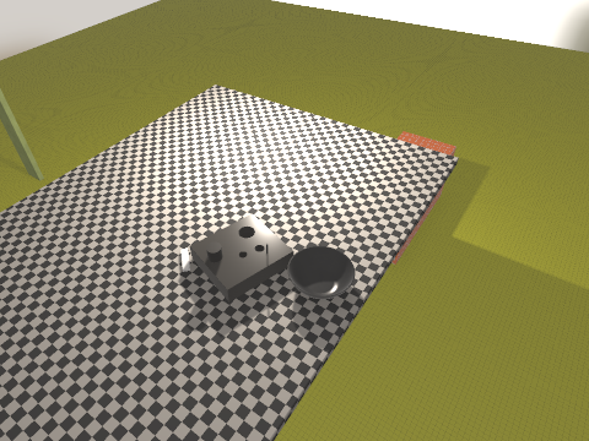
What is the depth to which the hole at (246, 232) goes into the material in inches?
1.0 inches.

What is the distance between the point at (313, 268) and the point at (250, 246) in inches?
6.7 inches.

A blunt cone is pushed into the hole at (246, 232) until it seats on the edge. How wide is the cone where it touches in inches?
1.8 inches.

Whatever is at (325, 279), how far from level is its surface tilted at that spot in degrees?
1°.

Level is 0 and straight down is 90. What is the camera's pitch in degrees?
43°.

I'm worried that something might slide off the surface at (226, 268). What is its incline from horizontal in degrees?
0°.

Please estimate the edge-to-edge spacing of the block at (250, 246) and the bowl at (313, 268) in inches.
0.4 inches.

